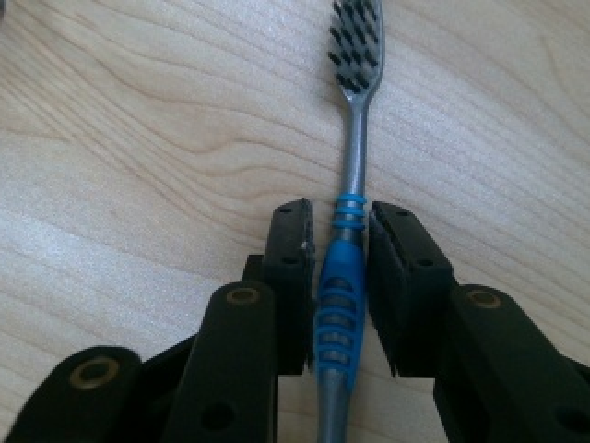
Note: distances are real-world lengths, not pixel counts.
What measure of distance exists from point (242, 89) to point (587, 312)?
11.9 centimetres

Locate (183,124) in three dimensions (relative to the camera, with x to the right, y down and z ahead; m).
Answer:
(-0.030, -0.027, 0.111)

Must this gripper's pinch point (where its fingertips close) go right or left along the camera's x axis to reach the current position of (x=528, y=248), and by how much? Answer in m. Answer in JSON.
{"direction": "right", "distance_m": 0.056}

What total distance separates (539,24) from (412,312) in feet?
0.318

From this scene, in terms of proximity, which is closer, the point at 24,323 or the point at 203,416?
the point at 203,416

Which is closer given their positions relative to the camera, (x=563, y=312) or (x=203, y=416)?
(x=203, y=416)

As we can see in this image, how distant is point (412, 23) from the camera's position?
11.2 cm

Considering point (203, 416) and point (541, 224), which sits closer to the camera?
point (203, 416)

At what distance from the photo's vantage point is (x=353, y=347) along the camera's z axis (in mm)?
86

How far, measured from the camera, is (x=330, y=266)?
88 millimetres

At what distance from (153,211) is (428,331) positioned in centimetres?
7.7

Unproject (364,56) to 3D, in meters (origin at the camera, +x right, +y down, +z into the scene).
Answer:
(0.016, -0.039, 0.093)

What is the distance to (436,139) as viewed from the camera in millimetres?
113

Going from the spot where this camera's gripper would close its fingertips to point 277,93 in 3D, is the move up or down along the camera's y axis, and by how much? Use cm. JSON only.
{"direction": "up", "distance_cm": 4.2}

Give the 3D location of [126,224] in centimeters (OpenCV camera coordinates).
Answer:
(-4.6, 0.1, 11.1)

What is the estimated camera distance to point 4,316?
0.363 ft

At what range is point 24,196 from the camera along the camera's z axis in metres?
0.110

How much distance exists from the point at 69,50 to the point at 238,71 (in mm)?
46

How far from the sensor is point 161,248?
11.1cm

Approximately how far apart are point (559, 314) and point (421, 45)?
0.289 ft

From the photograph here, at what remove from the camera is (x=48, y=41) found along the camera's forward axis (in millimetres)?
109

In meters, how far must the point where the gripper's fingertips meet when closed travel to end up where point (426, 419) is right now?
0.057

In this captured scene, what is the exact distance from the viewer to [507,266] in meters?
0.114

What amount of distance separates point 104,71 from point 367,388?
0.114 meters

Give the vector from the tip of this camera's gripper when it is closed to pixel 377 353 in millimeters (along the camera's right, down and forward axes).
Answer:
(11, 31, 1)
